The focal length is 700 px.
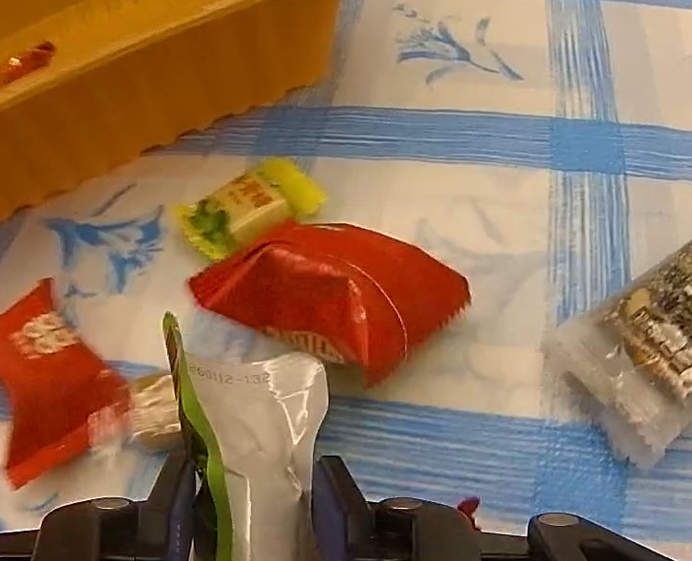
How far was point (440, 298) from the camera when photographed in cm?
18.7

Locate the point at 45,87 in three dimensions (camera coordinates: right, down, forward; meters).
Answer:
(-0.092, -0.061, 0.202)

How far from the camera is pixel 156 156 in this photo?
27.0 centimetres

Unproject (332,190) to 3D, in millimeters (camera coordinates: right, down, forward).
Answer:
(-4, -31, 245)

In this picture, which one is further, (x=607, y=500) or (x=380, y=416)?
(x=380, y=416)

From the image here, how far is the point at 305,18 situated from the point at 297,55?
19 mm

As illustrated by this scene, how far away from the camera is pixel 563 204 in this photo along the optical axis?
0.746 feet

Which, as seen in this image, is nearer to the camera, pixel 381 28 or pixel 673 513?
pixel 673 513

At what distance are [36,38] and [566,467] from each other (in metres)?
0.336

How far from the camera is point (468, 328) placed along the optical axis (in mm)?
205

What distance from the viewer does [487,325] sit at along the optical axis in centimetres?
20.5

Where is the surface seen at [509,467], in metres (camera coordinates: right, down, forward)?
(0.044, 0.048, 0.178)

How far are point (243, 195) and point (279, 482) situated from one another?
0.411ft

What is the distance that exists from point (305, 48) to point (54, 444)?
16.6cm

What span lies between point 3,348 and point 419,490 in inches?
4.96

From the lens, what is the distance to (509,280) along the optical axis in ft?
0.697

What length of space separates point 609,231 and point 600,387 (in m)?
0.067

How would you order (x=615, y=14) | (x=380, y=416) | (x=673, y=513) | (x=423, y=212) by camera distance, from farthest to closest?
(x=615, y=14) → (x=423, y=212) → (x=380, y=416) → (x=673, y=513)

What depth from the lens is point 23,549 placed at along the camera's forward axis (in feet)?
0.265

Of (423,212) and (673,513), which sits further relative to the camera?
(423,212)

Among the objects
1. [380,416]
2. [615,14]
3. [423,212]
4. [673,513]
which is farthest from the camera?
[615,14]

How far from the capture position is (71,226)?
0.834ft

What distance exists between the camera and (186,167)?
0.263m
